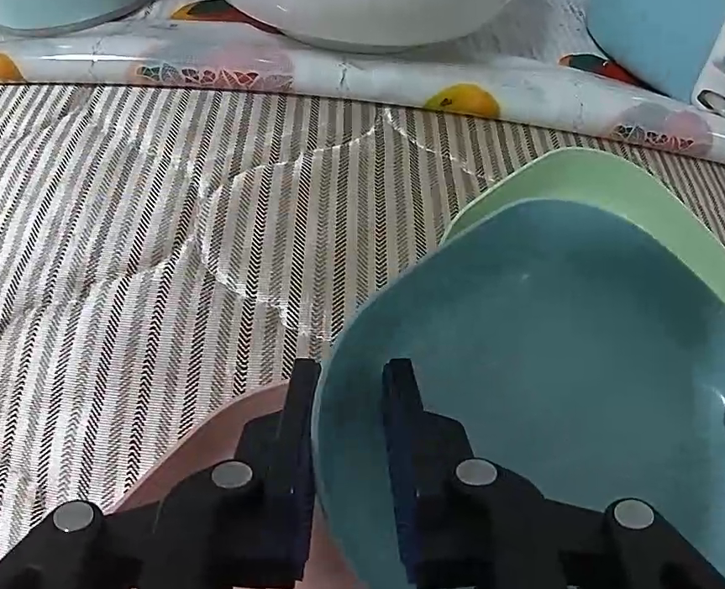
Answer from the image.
farther from camera: the surface at (575, 403) or the surface at (385, 507)? Answer: the surface at (575, 403)
Report the depth value at the surface at (540, 237). Answer: 6 inches
what depth is the surface at (129, 346) at Answer: 7 inches
Quick one: depth of the surface at (501, 71)? Answer: 9 inches
How far into the scene is the surface at (544, 438), counting from the camera? Answer: 5 inches
How far does the surface at (430, 218) lie from the point of view of this shot? Answer: 8 inches
